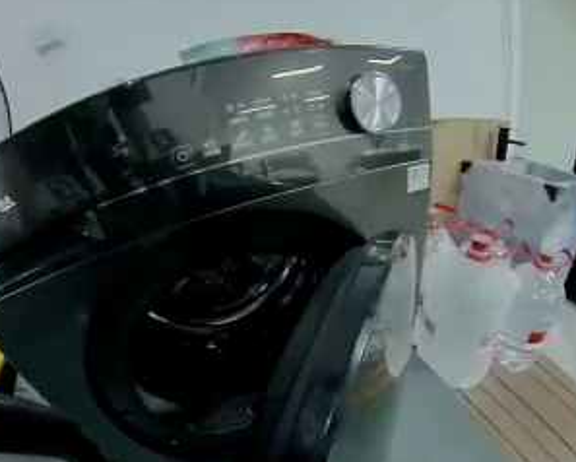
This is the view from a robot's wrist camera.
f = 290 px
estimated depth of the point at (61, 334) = 26.4 centimeters
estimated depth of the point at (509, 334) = 87.7 centimeters
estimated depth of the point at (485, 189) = 125.3 centimeters
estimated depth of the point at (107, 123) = 23.4 centimeters
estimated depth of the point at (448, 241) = 86.6 centimeters
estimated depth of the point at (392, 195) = 36.2 centimeters
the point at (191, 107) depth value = 25.4 centimeters
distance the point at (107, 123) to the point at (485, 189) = 146.3 centimeters
